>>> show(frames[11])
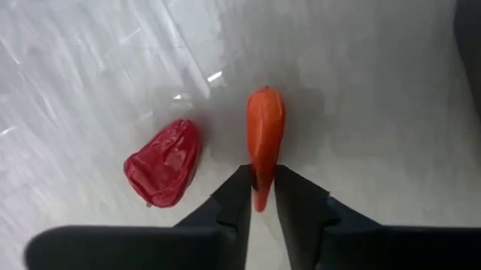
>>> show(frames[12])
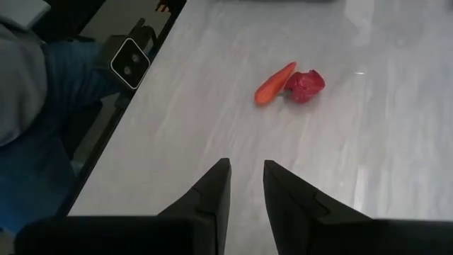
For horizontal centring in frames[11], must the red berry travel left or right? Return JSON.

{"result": "right"}

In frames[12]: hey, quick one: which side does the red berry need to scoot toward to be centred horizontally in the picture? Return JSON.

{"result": "left"}

